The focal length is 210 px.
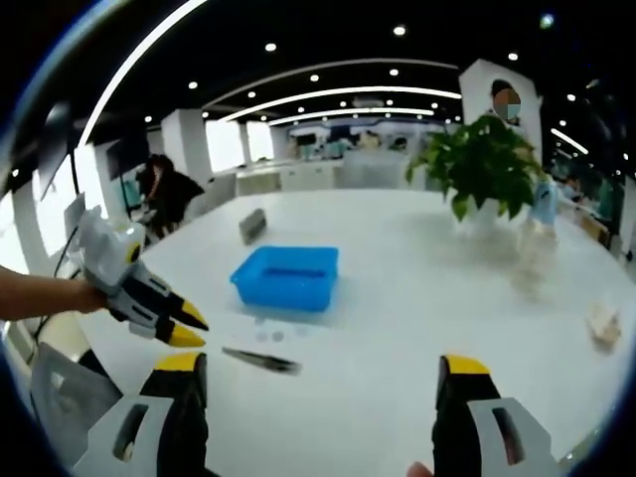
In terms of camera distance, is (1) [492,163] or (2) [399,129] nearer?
(1) [492,163]

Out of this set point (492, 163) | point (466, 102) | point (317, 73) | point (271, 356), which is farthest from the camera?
point (317, 73)

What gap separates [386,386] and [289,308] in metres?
0.194

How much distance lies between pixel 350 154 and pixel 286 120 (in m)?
4.944

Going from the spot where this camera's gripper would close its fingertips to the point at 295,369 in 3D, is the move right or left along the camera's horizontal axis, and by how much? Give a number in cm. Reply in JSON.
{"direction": "left", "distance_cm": 3.5}

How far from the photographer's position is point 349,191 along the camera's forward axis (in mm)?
1019

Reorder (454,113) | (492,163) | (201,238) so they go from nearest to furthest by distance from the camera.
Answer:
(492,163) < (201,238) < (454,113)

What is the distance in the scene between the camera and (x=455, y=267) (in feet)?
1.232

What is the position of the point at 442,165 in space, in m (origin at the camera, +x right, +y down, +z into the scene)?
(0.311, -0.226, 0.440)

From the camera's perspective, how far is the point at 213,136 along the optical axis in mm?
4381

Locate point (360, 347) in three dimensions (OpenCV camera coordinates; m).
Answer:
(0.052, 0.122, 0.255)

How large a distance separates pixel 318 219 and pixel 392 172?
3.517ft

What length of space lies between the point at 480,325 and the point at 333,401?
24.0 cm

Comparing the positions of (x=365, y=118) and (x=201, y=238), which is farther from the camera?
(x=365, y=118)

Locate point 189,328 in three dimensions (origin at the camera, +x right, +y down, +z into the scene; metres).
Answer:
(-0.225, 0.128, 0.296)

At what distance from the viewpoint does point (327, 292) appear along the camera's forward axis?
1.002 feet

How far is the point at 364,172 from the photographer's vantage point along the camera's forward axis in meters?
1.529

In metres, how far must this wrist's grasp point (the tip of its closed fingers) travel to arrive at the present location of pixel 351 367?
0.132

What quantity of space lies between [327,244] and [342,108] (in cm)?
595.4

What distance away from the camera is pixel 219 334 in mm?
289

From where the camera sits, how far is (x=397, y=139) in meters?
4.880

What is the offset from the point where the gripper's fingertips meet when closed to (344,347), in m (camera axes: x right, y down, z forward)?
(0.027, 0.061, 0.132)

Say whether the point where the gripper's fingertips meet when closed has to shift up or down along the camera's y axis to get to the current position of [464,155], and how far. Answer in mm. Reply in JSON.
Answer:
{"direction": "up", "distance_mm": 275}

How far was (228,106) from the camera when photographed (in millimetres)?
3995

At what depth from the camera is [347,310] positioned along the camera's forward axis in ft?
1.047

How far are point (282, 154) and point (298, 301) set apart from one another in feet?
20.230
